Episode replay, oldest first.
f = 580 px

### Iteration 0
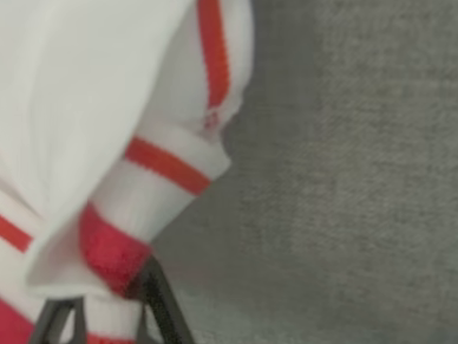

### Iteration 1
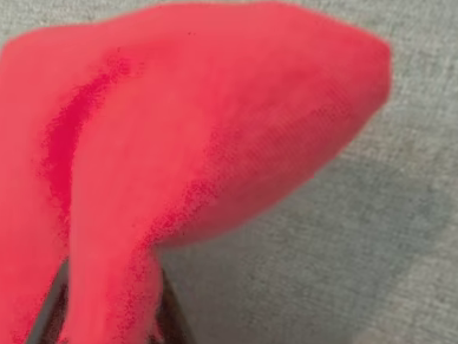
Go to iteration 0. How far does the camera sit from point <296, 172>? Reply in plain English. The z-distance from the camera to point <296, 172> is 119 mm.
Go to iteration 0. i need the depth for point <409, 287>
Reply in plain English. The distance from the camera to point <409, 287> is 119 mm.
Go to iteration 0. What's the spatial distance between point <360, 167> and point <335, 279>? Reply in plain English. Point <360, 167> and point <335, 279> are 25 mm apart.
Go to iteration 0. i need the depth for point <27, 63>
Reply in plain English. The distance from the camera to point <27, 63> is 95 mm.
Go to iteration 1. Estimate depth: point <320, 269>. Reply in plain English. The range from the camera to point <320, 269> is 144 mm.
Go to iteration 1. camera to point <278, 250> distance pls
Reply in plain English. Relative to the camera, point <278, 250> sits at a depth of 149 mm.
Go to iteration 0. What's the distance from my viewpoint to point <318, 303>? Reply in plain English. Point <318, 303> is at a depth of 128 mm.
